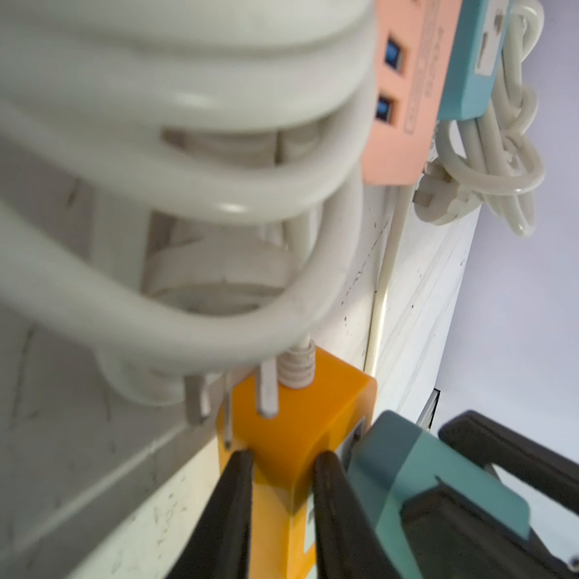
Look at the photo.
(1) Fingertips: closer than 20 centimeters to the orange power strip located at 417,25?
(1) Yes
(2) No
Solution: 1
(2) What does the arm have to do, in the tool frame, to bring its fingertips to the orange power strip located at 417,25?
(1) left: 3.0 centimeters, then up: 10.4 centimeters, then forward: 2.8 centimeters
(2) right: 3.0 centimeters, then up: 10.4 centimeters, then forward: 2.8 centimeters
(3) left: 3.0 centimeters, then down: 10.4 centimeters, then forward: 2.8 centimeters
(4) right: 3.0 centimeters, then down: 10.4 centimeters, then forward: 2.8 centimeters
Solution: 2
